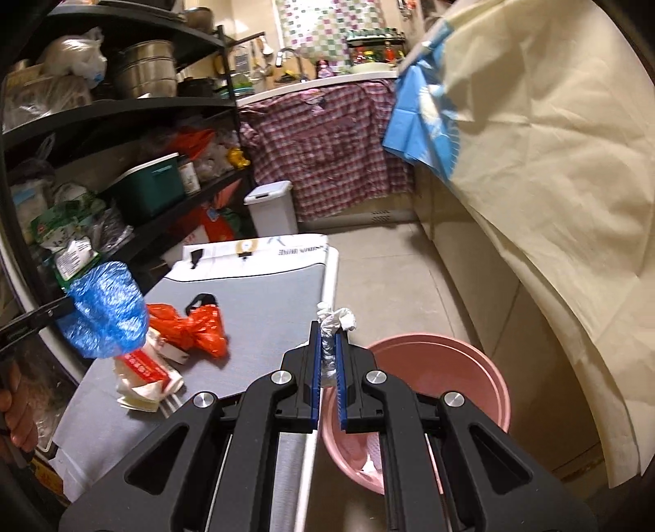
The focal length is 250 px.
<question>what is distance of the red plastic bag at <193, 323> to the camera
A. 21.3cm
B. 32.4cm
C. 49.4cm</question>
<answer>B</answer>
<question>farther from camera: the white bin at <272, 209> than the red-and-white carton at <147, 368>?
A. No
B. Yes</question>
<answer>B</answer>
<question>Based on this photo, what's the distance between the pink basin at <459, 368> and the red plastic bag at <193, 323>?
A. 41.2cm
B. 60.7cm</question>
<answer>A</answer>
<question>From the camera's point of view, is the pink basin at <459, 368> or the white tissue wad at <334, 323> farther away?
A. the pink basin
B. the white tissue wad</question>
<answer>A</answer>
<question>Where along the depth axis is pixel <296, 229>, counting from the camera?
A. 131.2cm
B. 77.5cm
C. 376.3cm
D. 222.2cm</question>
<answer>A</answer>
